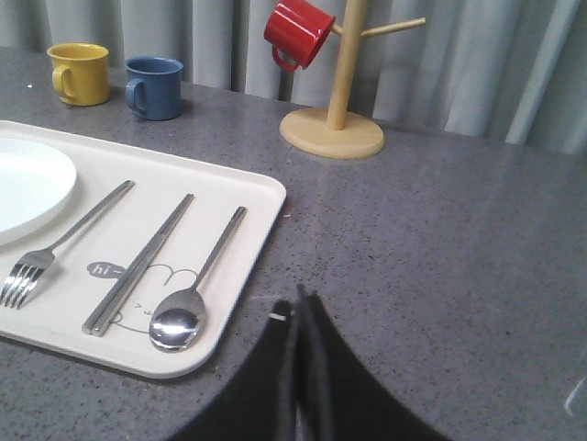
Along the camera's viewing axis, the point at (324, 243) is 43.0 cm out.
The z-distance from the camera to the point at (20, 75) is 69.1 cm.
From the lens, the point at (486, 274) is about 41.9 cm away.
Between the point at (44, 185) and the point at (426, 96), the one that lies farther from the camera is the point at (426, 96).
